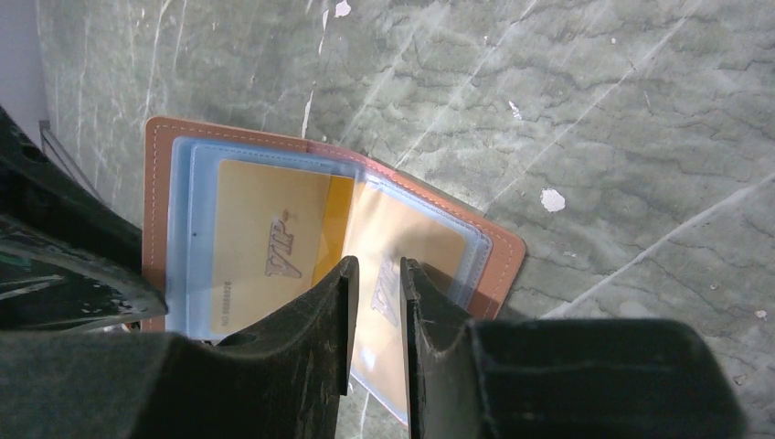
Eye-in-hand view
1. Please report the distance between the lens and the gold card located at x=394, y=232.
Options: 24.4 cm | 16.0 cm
16.0 cm
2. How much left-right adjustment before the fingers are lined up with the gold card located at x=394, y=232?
0.5 cm right
